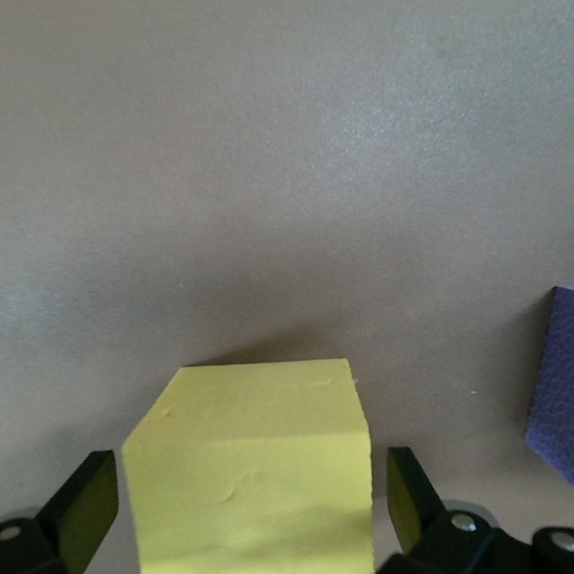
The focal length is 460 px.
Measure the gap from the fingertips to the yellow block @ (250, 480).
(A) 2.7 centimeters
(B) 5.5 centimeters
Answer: B
